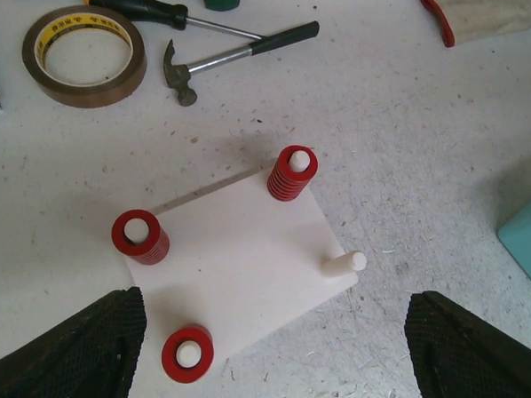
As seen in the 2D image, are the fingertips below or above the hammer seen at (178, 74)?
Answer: below
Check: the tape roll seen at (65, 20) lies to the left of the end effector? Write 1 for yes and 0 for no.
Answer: 1
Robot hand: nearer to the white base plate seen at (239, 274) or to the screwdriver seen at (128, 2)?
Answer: white base plate
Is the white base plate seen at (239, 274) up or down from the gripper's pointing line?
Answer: down
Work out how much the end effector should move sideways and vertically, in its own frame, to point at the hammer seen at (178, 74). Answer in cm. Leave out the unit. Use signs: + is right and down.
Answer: -9.5, -3.0
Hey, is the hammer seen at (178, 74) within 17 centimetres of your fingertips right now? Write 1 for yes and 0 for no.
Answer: 0
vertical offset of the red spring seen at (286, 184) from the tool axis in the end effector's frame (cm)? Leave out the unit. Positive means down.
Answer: +3.7
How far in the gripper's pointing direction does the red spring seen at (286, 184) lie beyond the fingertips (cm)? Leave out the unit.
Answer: 16.5
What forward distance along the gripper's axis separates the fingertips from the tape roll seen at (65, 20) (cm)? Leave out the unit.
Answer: 27.3
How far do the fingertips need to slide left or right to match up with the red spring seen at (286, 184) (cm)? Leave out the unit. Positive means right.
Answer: +0.4
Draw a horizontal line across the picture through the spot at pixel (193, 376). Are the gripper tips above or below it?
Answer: above
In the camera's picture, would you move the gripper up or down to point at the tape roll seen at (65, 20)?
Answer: up
